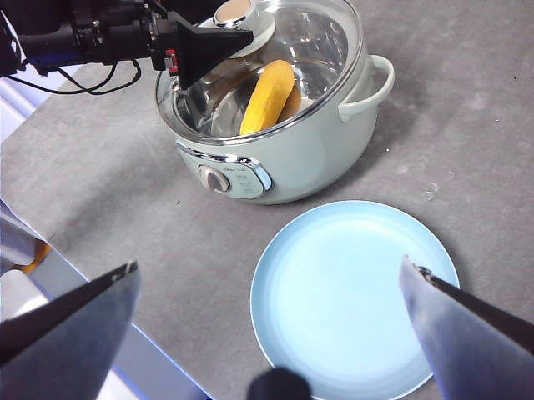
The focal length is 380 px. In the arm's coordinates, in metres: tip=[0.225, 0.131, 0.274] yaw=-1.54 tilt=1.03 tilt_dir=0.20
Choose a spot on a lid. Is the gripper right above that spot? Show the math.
Lid: at (318, 32)
Where the gripper would land: (349, 394)
Error right in the picture: about 0.019 m (as if seen from straight overhead; perspective puts the point's pixel left of the landing spot)
Error up in the picture: about 0.376 m
Picture right, in the arm's axes = (cos(yaw), sin(yaw)) = (cos(-1.54), sin(-1.54)) = (0.031, -1.000)
Picture up, in the arm's axes = (-sin(yaw), cos(yaw)) = (1.000, 0.031)
Move = error right * picture right + error up * picture up = 0.019 * (0.031, -1.000) + 0.376 * (1.000, 0.031) = (0.377, -0.007) m
Target = tip + move = (0.225, 0.131) + (0.377, -0.007) = (0.602, 0.124) m
Length of the move = sqrt(0.377^2 + (-0.007)^2) = 0.377 m
Lined up (within 0.02 m)? 0.377 >= 0.02, so no
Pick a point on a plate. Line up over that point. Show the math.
Plate: at (330, 320)
Where the gripper would land: (349, 394)
Error right in the picture: about -0.010 m
Error up in the picture: about 0.066 m
Picture right, in the arm's axes = (cos(yaw), sin(yaw)) = (cos(-1.54), sin(-1.54)) = (0.031, -1.000)
Picture up, in the arm's axes = (-sin(yaw), cos(yaw)) = (1.000, 0.031)
Move = error right * picture right + error up * picture up = -0.010 * (0.031, -1.000) + 0.066 * (1.000, 0.031) = (0.066, 0.012) m
Target = tip + move = (0.225, 0.131) + (0.066, 0.012) = (0.291, 0.143) m
Length of the move = sqrt(0.066^2 + 0.012^2) = 0.067 m
Lined up before the move (within 0.02 m)? 0.067 >= 0.02, so no
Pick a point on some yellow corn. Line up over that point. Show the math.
Yellow corn: at (273, 87)
Where the gripper would land: (349, 394)
Error right in the picture: about -0.045 m
Error up in the picture: about 0.325 m
Picture right, in the arm's axes = (cos(yaw), sin(yaw)) = (cos(-1.54), sin(-1.54)) = (0.031, -1.000)
Picture up, in the arm's axes = (-sin(yaw), cos(yaw)) = (1.000, 0.031)
Move = error right * picture right + error up * picture up = -0.045 * (0.031, -1.000) + 0.325 * (1.000, 0.031) = (0.324, 0.055) m
Target = tip + move = (0.225, 0.131) + (0.324, 0.055) = (0.549, 0.186) m
Length of the move = sqrt(0.324^2 + 0.055^2) = 0.329 m
Lined up before the move (within 0.02 m)? 0.329 >= 0.02, so no
